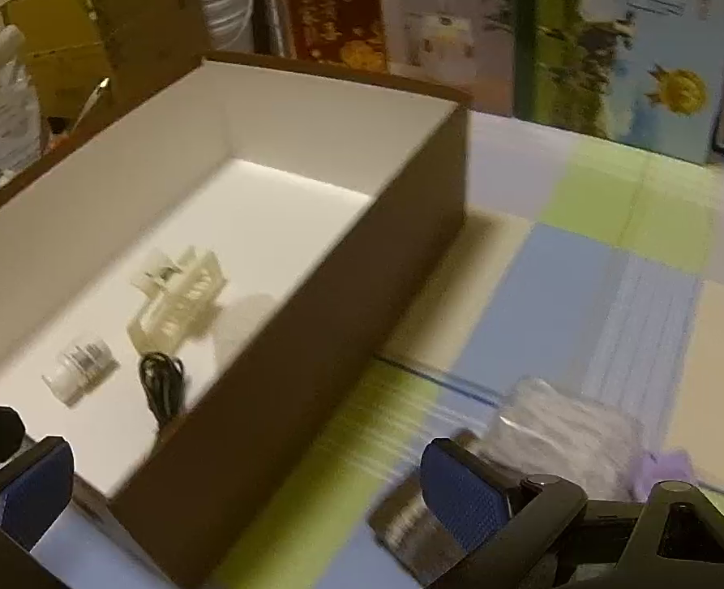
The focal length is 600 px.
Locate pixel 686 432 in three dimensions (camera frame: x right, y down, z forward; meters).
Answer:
(0.206, 0.083, 0.332)

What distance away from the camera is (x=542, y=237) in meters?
0.46

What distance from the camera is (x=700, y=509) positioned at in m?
0.08

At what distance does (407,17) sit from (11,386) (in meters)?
0.49

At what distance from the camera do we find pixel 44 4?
98.0cm

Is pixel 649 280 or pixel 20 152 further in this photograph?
pixel 20 152

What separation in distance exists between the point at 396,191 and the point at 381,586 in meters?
0.21

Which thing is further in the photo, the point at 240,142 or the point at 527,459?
the point at 240,142

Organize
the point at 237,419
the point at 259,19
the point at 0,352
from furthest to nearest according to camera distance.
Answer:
the point at 259,19 → the point at 0,352 → the point at 237,419

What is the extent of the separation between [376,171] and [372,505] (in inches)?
10.52

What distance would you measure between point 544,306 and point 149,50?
1.09 meters

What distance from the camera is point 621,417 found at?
0.32 m

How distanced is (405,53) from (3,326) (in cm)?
45.4

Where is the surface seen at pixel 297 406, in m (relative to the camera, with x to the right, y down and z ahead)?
(-0.033, 0.058, 0.308)

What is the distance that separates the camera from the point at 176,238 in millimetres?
483

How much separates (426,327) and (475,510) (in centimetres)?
30.0

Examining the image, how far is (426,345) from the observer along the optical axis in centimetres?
39.6

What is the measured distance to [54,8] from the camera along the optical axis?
0.98m

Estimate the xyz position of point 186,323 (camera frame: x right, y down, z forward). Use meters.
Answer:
(-0.120, 0.020, 0.404)

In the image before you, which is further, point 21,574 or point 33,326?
point 33,326

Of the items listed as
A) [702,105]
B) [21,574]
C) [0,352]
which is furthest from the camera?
[702,105]

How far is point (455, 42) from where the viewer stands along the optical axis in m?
0.55

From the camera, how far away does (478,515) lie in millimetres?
106
